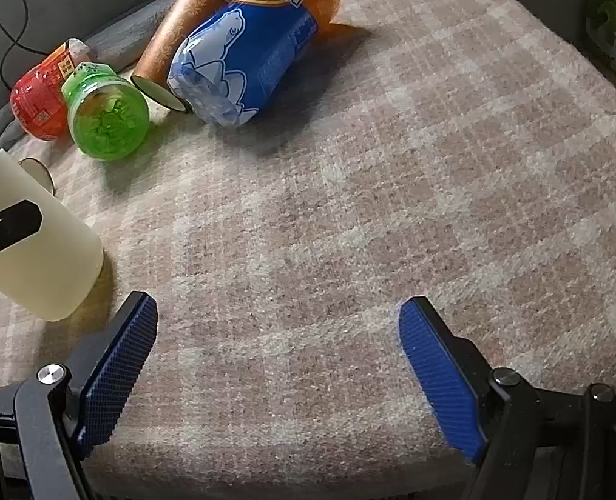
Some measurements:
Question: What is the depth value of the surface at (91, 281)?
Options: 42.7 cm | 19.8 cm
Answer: 19.8 cm

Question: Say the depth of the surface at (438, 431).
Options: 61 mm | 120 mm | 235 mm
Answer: 120 mm

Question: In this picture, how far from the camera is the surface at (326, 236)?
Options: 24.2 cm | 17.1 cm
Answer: 17.1 cm

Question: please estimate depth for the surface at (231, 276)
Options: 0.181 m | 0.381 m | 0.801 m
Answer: 0.181 m

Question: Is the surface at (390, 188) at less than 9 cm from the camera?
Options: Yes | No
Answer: No

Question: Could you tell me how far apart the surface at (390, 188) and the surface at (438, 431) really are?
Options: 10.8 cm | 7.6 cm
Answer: 10.8 cm

